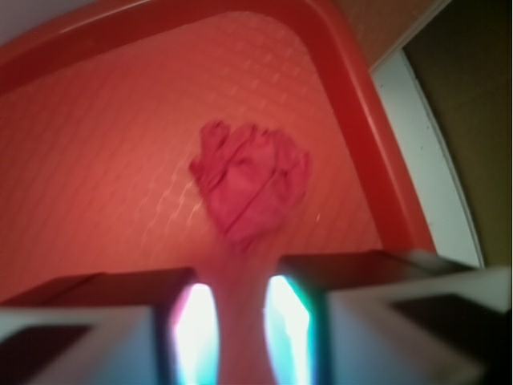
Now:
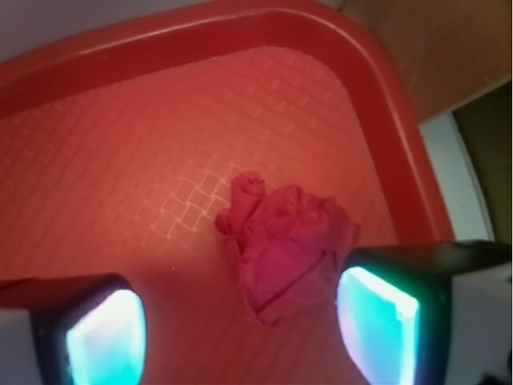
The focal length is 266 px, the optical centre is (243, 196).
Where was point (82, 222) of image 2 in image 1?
[76, 178]
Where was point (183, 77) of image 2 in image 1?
[156, 45]
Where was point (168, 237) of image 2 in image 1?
[151, 186]
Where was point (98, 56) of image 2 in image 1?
[80, 32]
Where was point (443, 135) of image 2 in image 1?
[401, 84]
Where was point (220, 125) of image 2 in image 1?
[192, 85]
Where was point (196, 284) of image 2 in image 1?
[179, 225]
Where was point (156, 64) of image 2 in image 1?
[132, 35]
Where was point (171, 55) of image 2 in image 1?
[144, 26]
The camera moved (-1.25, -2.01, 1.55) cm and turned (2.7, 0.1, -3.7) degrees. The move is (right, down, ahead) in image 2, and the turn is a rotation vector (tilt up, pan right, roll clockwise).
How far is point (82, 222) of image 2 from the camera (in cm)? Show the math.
Same point in image 1: (76, 178)
Lens distortion: too large to triangulate
Depth by eye: about 11.4 cm
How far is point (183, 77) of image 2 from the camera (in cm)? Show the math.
Same point in image 1: (156, 45)
Lens distortion: too large to triangulate
Depth by eye: about 12.6 cm
